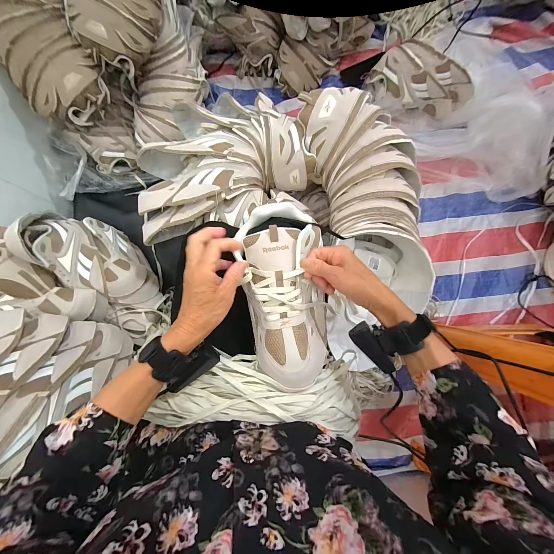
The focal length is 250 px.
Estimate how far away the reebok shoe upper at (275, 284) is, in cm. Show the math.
Endpoints: (276, 203), (287, 390)
Real size ~ 28.1 cm
Size in pixels = sqrt((287 - 276)**2 + (390 - 203)**2) = 187 px
Distance = focal length * real size / size in pixels = 250 * 28.1 / 187 = 37.6 cm
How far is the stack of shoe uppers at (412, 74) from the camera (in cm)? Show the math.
Endpoints: (380, 58), (457, 109)
Real size ~ 25.5 cm
Size in pixels = sqrt((457 - 380)**2 + (109 - 58)**2) = 92 px
Distance = focal length * real size / size in pixels = 250 * 25.5 / 92 = 69.3 cm
